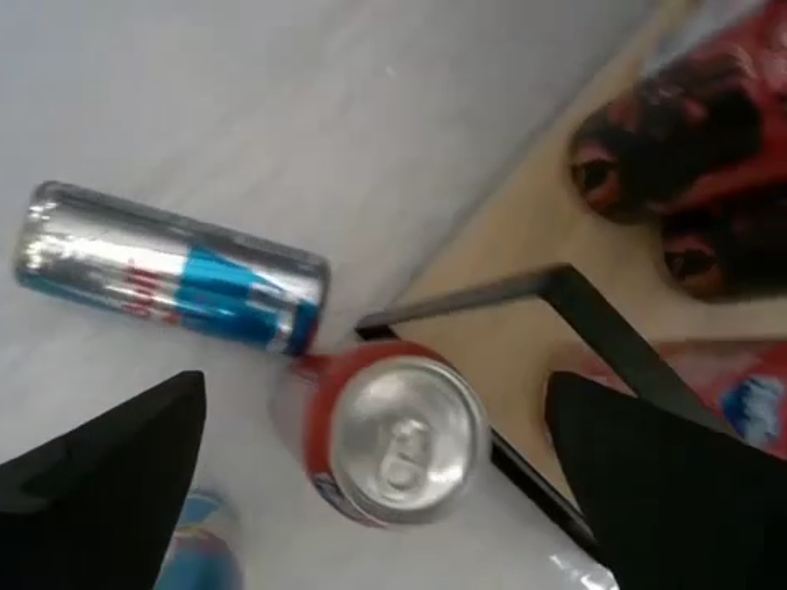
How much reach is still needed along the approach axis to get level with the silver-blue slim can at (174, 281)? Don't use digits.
thirteen centimetres

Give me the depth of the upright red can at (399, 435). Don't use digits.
eighteen centimetres

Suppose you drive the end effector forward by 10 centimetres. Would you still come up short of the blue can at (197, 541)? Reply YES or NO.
NO

